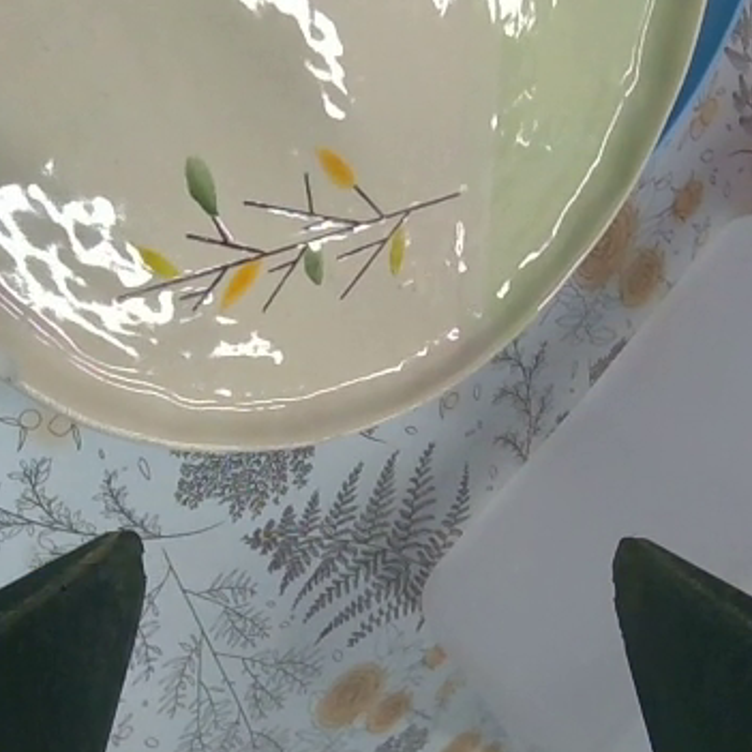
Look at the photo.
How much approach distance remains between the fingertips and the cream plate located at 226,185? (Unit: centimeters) about 8.3 centimeters
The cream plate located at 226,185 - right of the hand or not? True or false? false
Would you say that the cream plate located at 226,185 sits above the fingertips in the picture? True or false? true
